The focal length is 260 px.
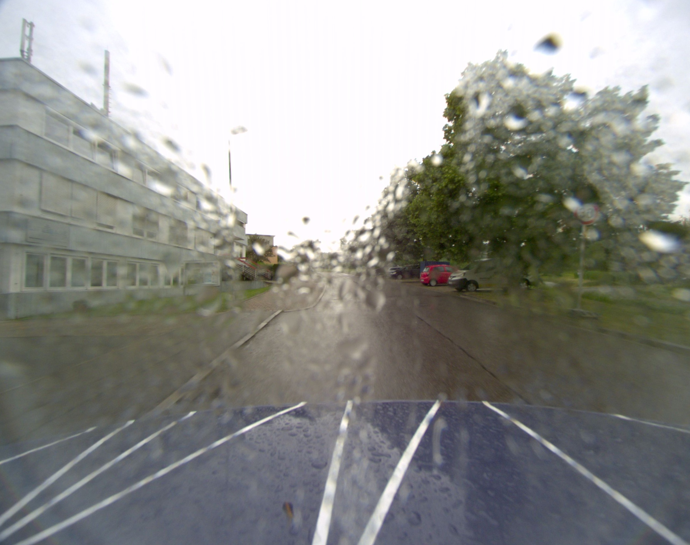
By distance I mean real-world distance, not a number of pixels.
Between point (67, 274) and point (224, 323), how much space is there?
387 inches

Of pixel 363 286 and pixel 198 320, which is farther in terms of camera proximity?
pixel 363 286

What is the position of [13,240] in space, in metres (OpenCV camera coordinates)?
(-12.40, -1.20, 10.15)

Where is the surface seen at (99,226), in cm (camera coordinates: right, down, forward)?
(-1383, -260, 1519)

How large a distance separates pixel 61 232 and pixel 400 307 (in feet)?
49.2

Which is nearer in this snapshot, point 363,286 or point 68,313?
point 68,313

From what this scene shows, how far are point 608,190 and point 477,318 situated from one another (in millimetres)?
5736

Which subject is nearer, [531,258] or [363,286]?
[531,258]

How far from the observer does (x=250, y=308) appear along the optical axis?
11069 millimetres

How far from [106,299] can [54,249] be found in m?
3.44

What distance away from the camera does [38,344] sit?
6.00 metres

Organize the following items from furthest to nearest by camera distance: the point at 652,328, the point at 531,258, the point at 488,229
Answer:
the point at 488,229 > the point at 531,258 > the point at 652,328

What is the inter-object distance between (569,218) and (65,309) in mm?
20009

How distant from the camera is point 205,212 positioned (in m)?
23.7

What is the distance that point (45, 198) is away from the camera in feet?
37.0

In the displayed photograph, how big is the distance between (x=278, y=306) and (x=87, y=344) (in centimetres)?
631

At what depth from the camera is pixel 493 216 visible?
892 cm

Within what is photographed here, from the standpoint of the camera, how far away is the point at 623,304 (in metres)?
9.38

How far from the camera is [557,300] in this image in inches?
413

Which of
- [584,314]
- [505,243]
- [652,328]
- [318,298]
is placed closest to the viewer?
[652,328]

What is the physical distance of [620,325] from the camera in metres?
6.42

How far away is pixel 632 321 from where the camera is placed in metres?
6.86

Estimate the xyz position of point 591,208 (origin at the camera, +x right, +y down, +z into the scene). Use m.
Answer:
(7.25, -1.87, 7.48)
